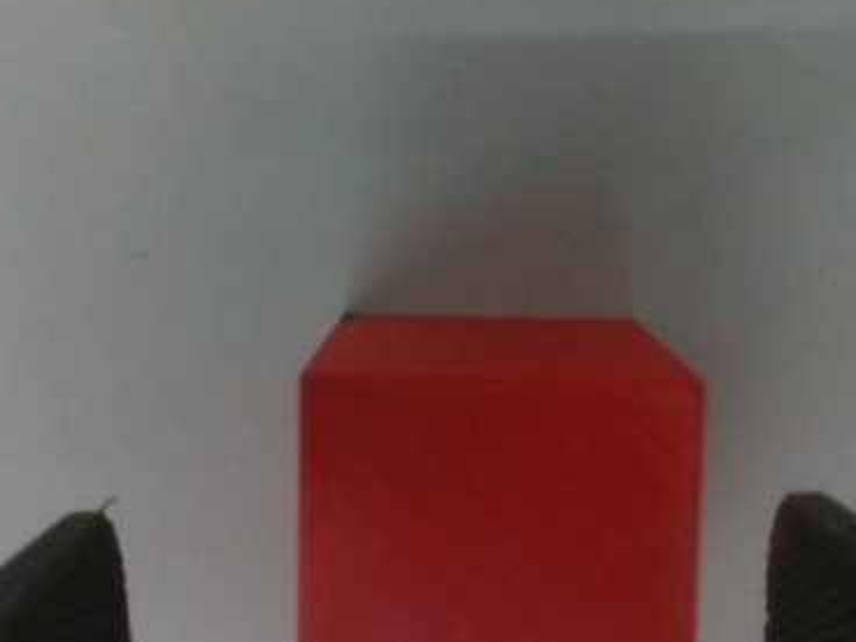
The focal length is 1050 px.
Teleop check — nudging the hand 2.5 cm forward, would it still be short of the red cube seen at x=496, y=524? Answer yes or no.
No.
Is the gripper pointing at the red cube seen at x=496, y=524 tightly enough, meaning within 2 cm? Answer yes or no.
Yes.
